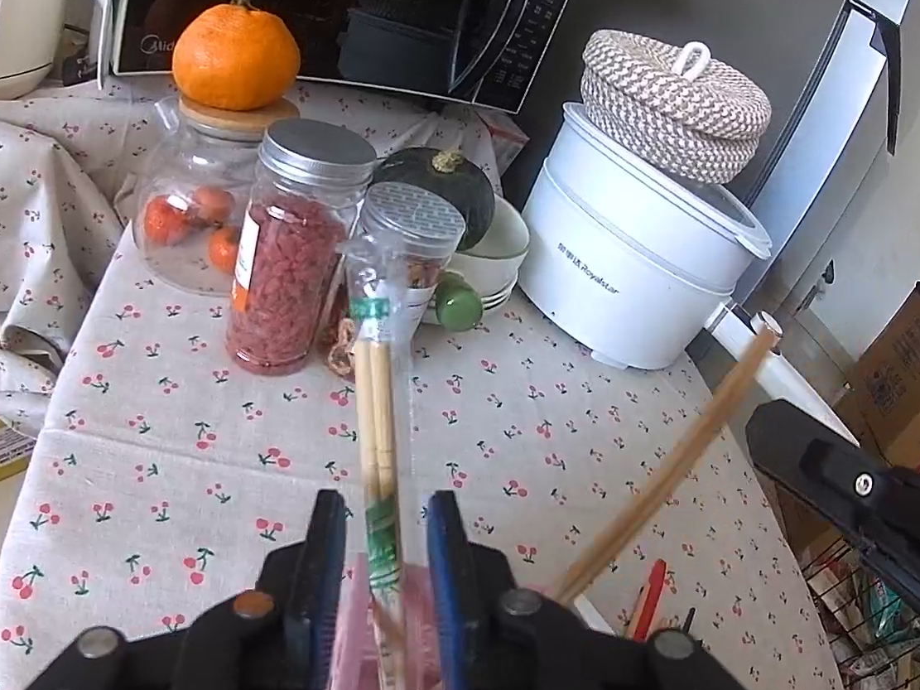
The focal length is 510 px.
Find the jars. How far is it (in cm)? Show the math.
Pixel: (293, 248)
Edges: (241, 232), (339, 261)
Size in pixels = √((339 − 241)² + (261 − 232)²) = 102 px
Real size ≈ 5.4 cm
Depth = focal length × real size / size in pixels = 510 × 5.4 / 102 = 27.0 cm
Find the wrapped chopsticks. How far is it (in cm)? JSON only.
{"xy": [380, 439], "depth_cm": 12.1}
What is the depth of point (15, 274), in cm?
37.1
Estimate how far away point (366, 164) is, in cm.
23.2
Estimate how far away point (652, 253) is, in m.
0.356
